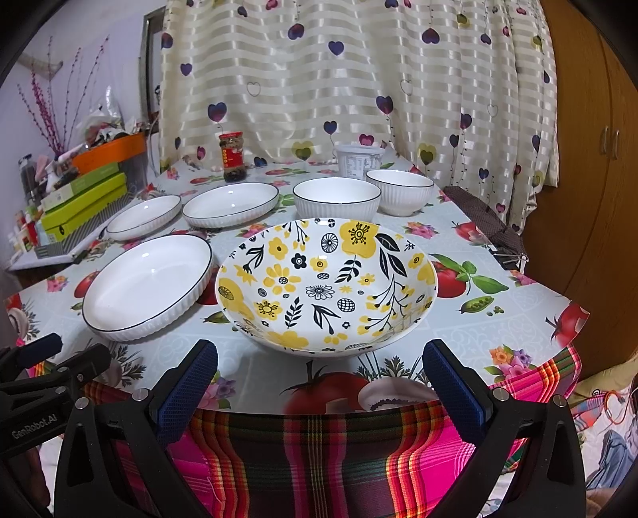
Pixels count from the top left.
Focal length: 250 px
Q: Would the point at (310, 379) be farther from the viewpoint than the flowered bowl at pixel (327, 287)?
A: no
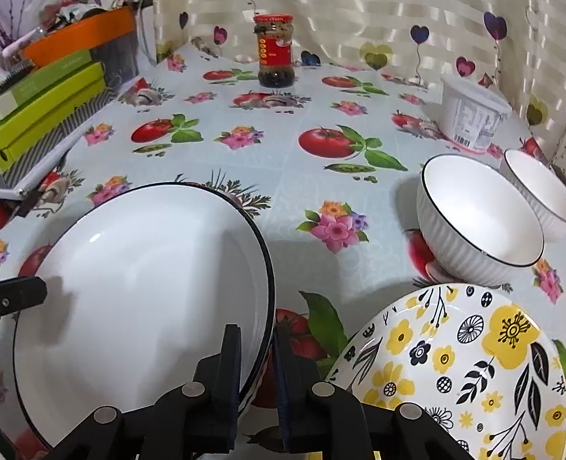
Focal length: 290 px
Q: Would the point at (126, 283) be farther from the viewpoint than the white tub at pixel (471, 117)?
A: no
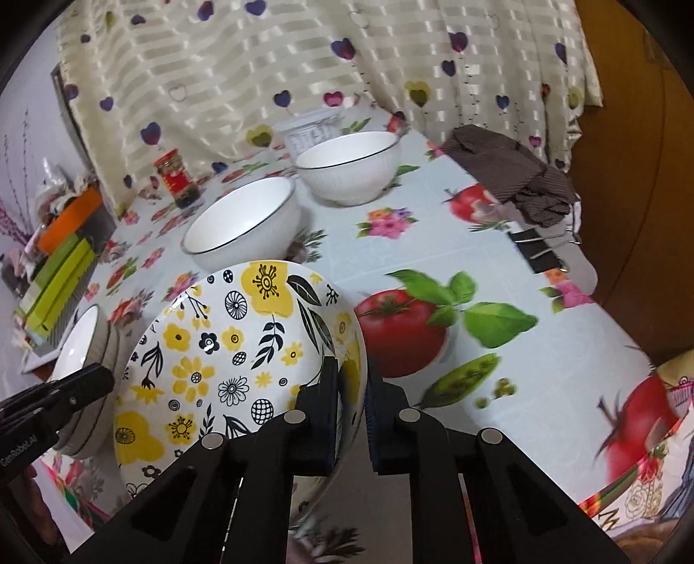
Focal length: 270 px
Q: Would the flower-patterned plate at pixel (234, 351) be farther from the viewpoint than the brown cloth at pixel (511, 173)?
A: no
